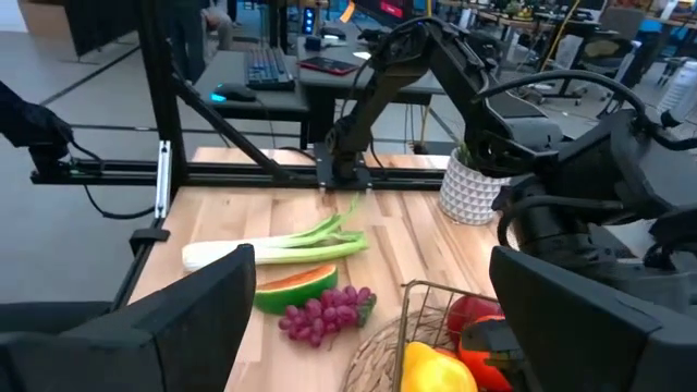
1. For this image, is the surface at x=72, y=115 less than 200 inches away from the camera? (yes/no)
yes
2. If I'm looking through this camera, how far away is the surface at x=111, y=101? Reply in plain English.
The distance between the lens and the surface at x=111, y=101 is 124.8 inches.
3. Could you work out the distance between the surface at x=548, y=32 and the surface at x=449, y=200? Reply in plain English.
The distance from the surface at x=548, y=32 to the surface at x=449, y=200 is 190.3 inches.
4. Report the depth value at the surface at x=548, y=32. Reply in plain English.
The distance between the camera and the surface at x=548, y=32 comes out to 174.5 inches.
5. the depth at the surface at x=162, y=219? Reply in plain English.
Along the camera's viewing axis, the surface at x=162, y=219 is 25.9 inches out.
6. Is the surface at x=202, y=148 at a shallower depth than the surface at x=449, y=200? (yes/no)
no
